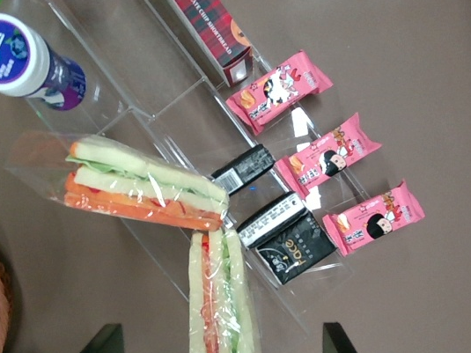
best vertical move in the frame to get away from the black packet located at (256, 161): down
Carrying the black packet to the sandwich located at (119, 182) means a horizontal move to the left in the frame.
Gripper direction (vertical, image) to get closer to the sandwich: up.
